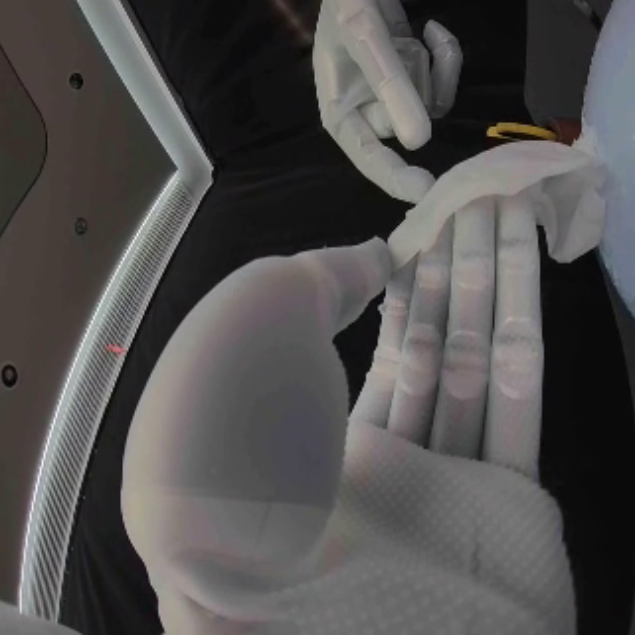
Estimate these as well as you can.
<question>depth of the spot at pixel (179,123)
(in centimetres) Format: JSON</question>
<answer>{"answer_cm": 129.6}</answer>
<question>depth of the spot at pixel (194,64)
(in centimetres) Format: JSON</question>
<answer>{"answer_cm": 107.8}</answer>
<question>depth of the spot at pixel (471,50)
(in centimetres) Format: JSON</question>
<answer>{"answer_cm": 73.1}</answer>
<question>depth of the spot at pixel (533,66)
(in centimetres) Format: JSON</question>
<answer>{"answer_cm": 34.4}</answer>
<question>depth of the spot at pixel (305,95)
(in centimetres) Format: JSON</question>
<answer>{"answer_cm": 108.5}</answer>
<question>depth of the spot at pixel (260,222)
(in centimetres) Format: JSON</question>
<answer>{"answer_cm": 113.5}</answer>
